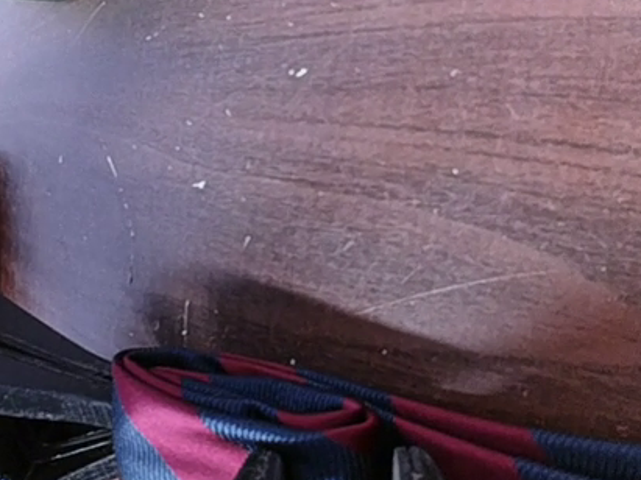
Estimate the true distance between the spot at pixel column 225, row 112 and the spot at pixel column 273, row 387. -> ~7.8 centimeters
For this image, determine the depth of the spot at pixel column 53, row 282. -> ~23.4 centimeters
Which is nearest the camera out of the spot at pixel column 342, row 309 and the spot at pixel column 225, row 112? -> the spot at pixel column 342, row 309
Any idea how far the spot at pixel column 342, row 309 is from the spot at pixel column 303, row 200? -> ~2.8 centimeters
